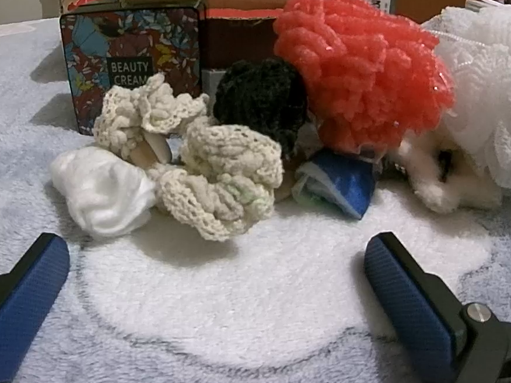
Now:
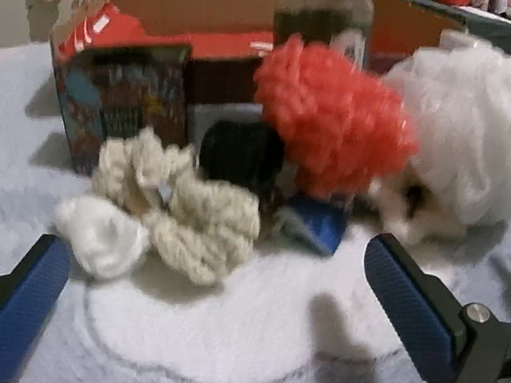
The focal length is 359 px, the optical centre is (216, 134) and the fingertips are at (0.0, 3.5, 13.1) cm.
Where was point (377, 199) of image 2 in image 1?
[408, 160]
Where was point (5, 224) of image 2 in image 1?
out of view
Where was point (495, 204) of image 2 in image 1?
out of view
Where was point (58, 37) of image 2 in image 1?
out of view
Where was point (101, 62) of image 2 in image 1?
[110, 9]
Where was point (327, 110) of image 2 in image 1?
[356, 51]
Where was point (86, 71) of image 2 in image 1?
[94, 18]
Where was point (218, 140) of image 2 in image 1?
[236, 82]
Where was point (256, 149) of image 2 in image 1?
[278, 92]
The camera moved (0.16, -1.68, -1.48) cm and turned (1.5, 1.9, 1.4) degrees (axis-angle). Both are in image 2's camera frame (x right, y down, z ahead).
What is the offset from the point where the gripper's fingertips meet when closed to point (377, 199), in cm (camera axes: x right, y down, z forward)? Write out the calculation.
In image 1: (408, 160)
Lens distortion: too large to triangulate
Depth by eye: about 15.1 cm
Right of the camera: about 7.4 cm
Down from the camera: about 3.0 cm
From the fingertips = (right, down, depth) - fingertips = (7.4, 3.0, 15.1) - (0.0, 3.5, 13.1) = (7.4, -0.5, 2.0) cm
Is that point where the fingertips would close? no
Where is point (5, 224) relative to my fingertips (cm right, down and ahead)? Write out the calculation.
In image 1: out of view, so can't triangulate
Depth by eye: about 15.2 cm
Right of the camera: about -10.5 cm
Down from the camera: about 4.5 cm
From the fingertips = (right, down, depth) - fingertips = (-10.5, 4.5, 15.2) - (0.0, 3.5, 13.1) = (-10.5, 1.0, 2.1) cm
Is that point where the fingertips would close? no
